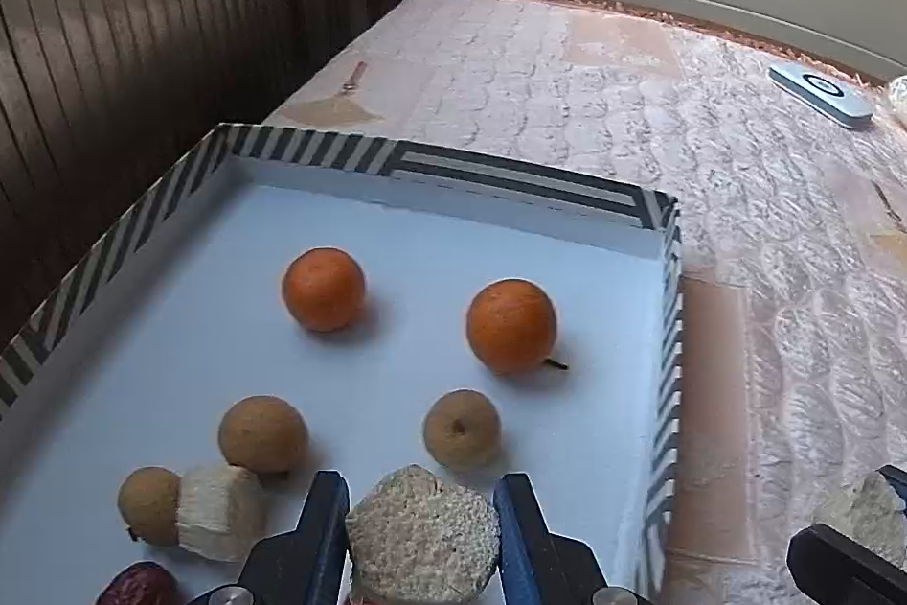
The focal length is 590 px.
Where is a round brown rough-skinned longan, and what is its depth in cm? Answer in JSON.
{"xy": [262, 437], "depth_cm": 17.1}
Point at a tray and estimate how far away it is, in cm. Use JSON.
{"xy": [167, 325], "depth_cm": 23.1}
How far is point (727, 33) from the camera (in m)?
0.497
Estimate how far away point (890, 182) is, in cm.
32.0
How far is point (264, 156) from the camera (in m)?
0.278
